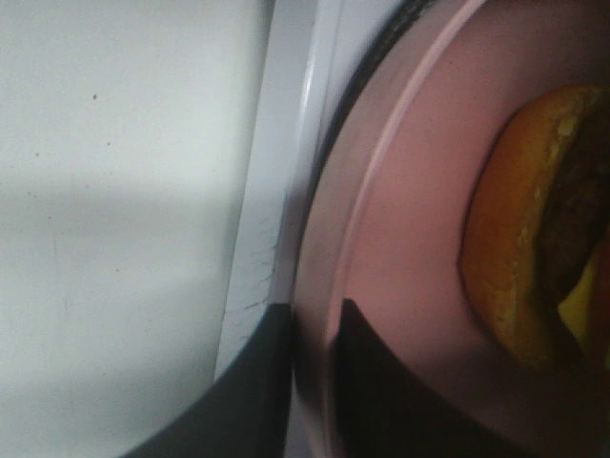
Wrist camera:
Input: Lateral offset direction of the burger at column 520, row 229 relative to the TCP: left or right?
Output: Right
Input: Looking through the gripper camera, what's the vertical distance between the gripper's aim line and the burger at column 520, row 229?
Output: Up 0.8 centimeters
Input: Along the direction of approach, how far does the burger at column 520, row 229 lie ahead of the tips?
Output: 4.8 centimeters
